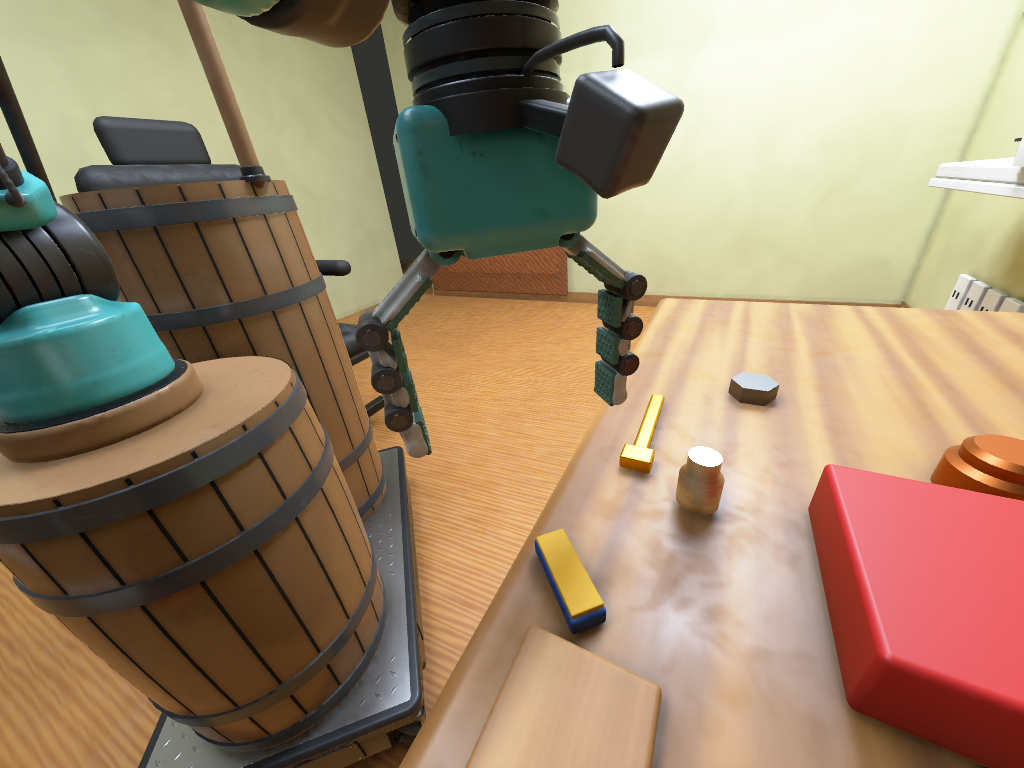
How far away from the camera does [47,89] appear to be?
73.46 inches

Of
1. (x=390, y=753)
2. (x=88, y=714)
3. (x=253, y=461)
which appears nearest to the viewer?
(x=253, y=461)

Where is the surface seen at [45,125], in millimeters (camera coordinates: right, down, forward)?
(-2364, -1310, 1877)

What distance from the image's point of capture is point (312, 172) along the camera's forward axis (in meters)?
3.09

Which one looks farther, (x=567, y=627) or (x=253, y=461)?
(x=253, y=461)

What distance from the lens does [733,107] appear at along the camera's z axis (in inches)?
88.33

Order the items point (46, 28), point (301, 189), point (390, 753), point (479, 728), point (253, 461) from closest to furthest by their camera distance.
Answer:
point (479, 728)
point (253, 461)
point (390, 753)
point (46, 28)
point (301, 189)

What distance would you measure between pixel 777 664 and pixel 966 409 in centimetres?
35.5

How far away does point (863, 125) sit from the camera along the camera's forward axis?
203.6 cm

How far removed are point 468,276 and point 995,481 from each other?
144.29 inches

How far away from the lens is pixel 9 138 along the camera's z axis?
1790 mm

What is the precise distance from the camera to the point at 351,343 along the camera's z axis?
4.585 feet

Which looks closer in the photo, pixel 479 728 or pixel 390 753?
pixel 479 728

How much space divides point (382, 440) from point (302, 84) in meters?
3.09

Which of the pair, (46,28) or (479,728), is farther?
(46,28)

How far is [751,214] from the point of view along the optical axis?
243.8 cm

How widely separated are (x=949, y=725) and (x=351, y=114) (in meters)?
4.38

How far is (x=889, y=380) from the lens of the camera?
40.4 centimetres

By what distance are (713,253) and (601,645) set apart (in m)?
3.00

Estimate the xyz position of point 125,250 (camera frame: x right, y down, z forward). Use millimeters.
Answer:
(-651, -225, 624)

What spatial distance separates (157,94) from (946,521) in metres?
3.59

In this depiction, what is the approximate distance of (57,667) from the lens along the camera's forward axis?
0.94m

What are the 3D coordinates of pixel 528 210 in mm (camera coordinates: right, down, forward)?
(7, -74, 158)
